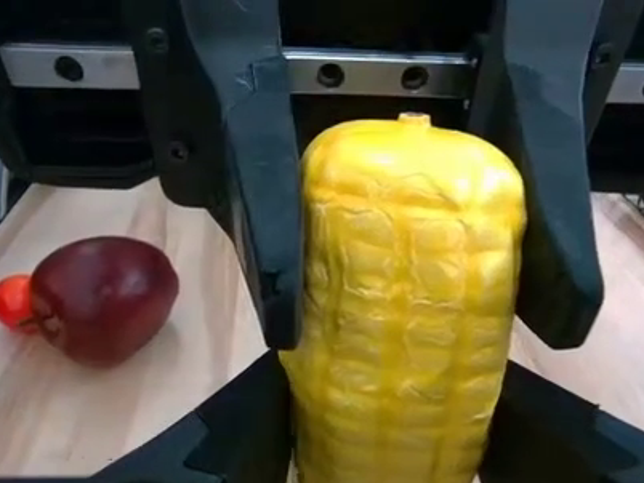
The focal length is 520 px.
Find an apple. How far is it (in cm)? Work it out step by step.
Pixel: (103, 280)
Opposite edges: (52, 344), (151, 245)
Span in the image = √((151 − 52)² + (344 − 245)²) = 140 px
Actual span ≈ 7.5 cm
Distance from the camera = focal length × actual span / span in the image = 520 × 7.5 / 140 = 27.9 cm
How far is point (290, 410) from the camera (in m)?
0.089
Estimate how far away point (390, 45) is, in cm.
12.5
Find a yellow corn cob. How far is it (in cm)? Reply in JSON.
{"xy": [412, 184], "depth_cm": 6.8}
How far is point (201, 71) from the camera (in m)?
0.088
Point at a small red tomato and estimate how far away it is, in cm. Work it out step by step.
Pixel: (10, 296)
Opposite edges: (8, 277), (15, 329)
Span in the image = √((15 − 8)² + (329 − 277)²) = 52 px
Actual span ≈ 3.1 cm
Distance from the camera = focal length × actual span / span in the image = 520 × 3.1 / 52 = 31.0 cm
